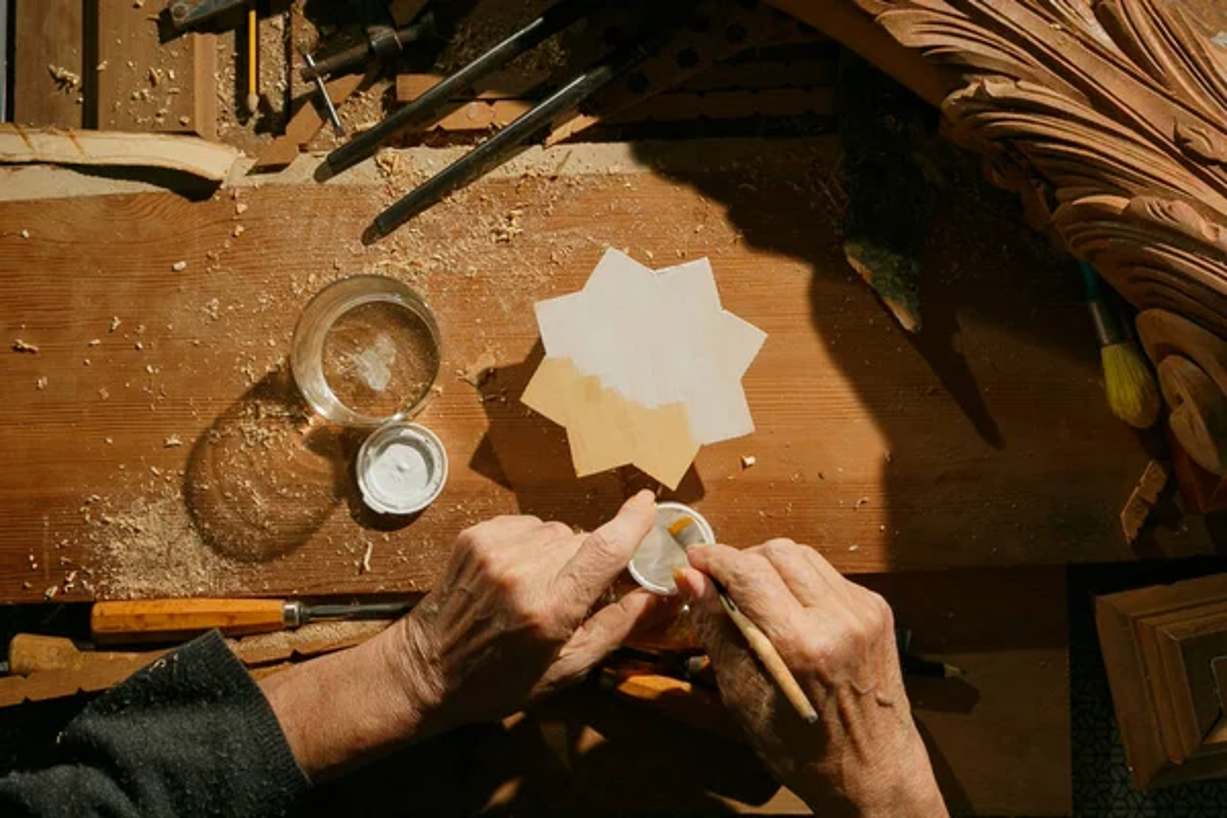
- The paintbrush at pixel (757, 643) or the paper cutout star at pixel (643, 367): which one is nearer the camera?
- The paintbrush.
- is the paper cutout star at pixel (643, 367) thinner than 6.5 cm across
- No.
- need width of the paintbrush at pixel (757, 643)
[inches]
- 0.4 in.
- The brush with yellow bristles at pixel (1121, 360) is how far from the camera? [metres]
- 1.017 m.
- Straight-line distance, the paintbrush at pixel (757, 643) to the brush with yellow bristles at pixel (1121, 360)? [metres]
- 0.332 m.
